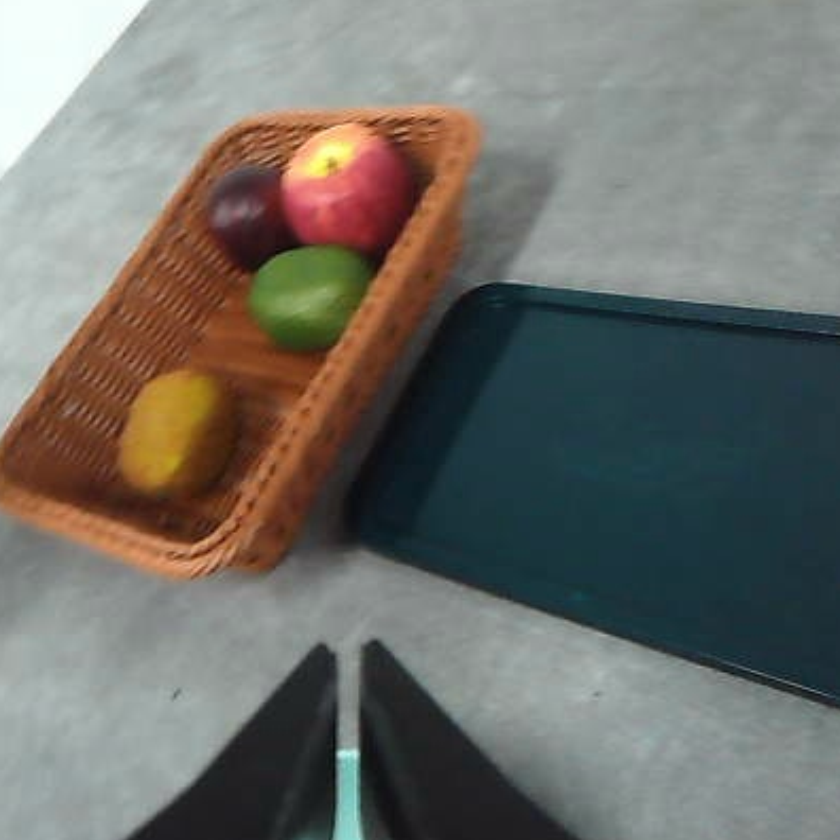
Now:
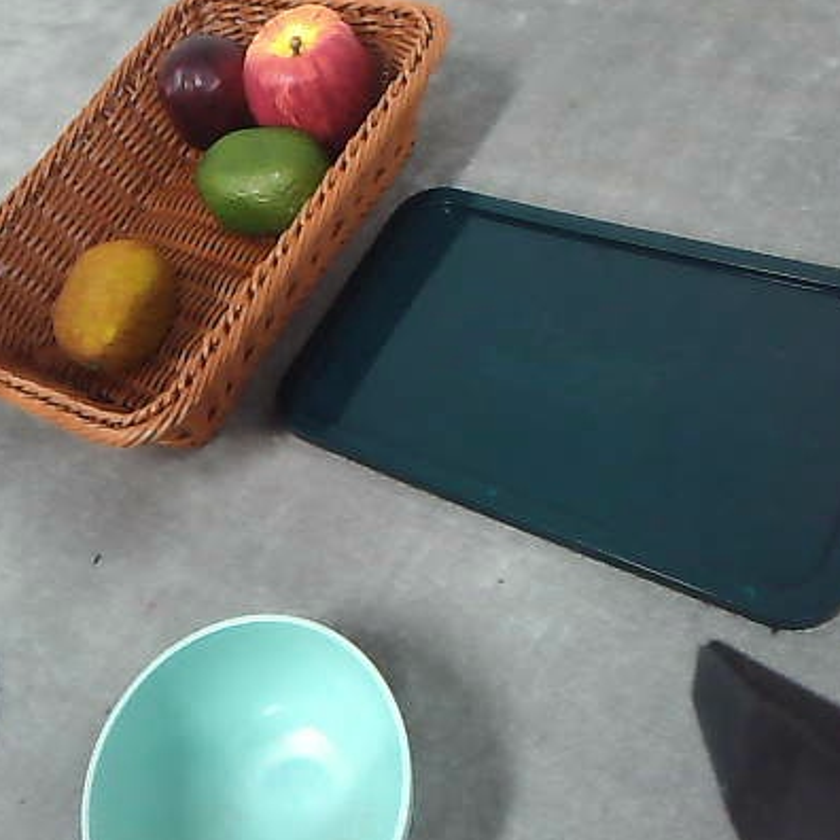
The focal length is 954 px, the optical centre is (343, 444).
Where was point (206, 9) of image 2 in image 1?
[245, 141]
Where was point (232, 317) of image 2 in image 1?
[289, 436]
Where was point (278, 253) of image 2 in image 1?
[331, 367]
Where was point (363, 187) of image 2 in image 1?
[412, 292]
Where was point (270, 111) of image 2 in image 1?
[313, 230]
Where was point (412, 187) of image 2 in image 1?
[463, 286]
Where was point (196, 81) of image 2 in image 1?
[240, 210]
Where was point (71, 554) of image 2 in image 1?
[150, 690]
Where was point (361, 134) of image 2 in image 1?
[404, 241]
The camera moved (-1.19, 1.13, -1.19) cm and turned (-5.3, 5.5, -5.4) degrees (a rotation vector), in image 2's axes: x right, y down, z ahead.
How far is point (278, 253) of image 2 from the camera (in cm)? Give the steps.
Same point in image 1: (331, 367)
Lens distortion: small
Without the rotation = (331, 367) rotated by (5.3, -5.5, 5.4) degrees = (250, 271)
Disparity in x = 250 − 278 = -28 px
Pixels from centre = 250 − 343 = -93 px
Depth = (focal length × move right − pixels from centre × move ahead) ÷ disparity = (954 × (-1.19) − (-93) × (-1.19)) ÷ (-28) = (-1135.26 − 110.67) ÷ (-28) = -1245.93 ÷ (-28) = 44.5 cm
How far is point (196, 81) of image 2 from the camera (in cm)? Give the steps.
Same point in image 1: (240, 210)
Lens distortion: small
Without the rotation = (240, 210) rotated by (5.3, -5.5, 5.4) degrees = (170, 96)
Disparity in x = 170 − 196 = -26 px
Pixels from centre = 170 − 343 = -173 px
Depth = (focal length × move right − pixels from centre × move ahead) ÷ disparity = (954 × (-1.19) − (-173) × (-1.19)) ÷ (-26) = (-1135.26 − 205.87) ÷ (-26) = -1341.13 ÷ (-26) = 51.6 cm
